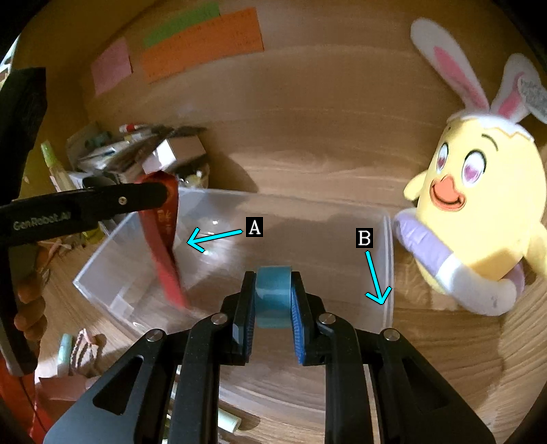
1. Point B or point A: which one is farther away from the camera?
Point A.
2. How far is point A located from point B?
Around 23.5 cm.
